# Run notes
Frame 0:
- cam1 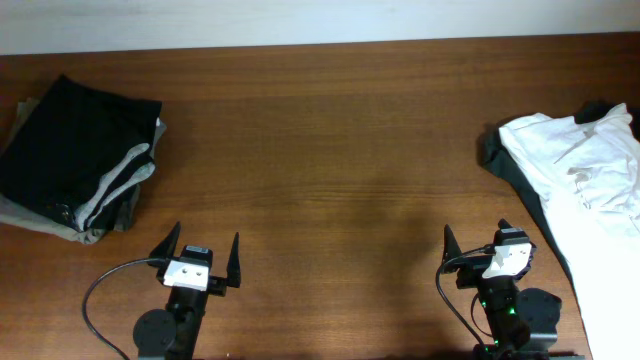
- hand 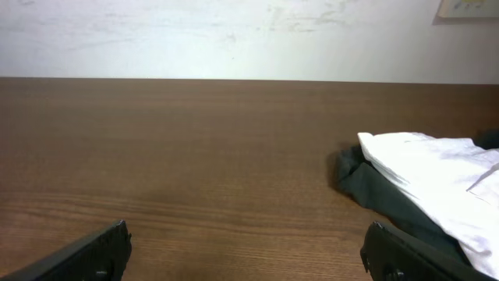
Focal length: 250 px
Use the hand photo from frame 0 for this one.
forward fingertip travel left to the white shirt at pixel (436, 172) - 20.6 cm
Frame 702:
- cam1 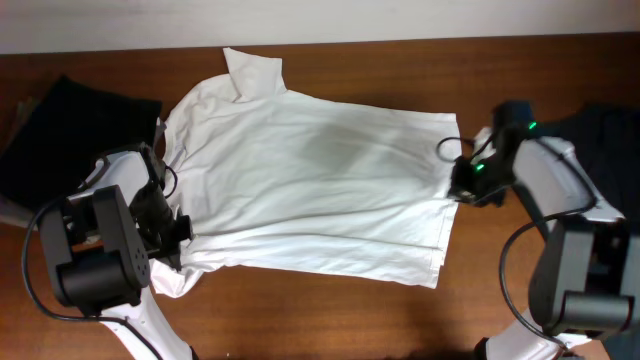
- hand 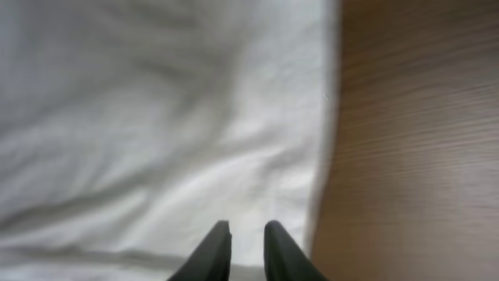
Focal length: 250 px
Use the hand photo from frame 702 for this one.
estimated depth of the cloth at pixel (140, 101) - 15.1 cm
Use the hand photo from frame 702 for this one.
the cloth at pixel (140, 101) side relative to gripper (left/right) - Left
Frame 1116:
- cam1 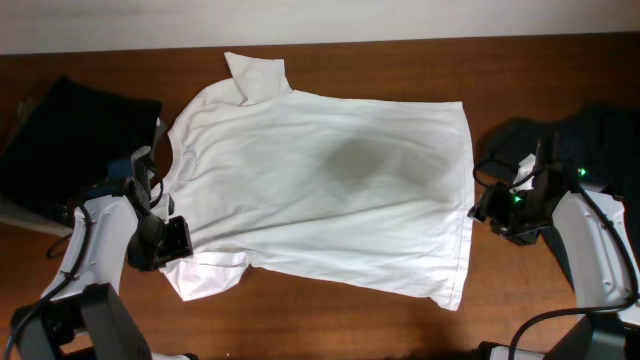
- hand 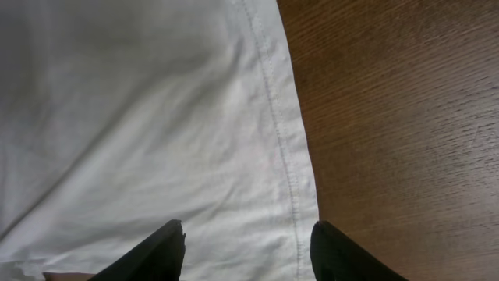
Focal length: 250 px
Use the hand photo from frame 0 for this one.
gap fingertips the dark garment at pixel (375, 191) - 25.9 cm
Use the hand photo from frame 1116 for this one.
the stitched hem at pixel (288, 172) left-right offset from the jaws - 3.2 cm right
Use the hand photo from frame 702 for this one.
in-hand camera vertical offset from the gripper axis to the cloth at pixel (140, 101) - 2.9 cm up
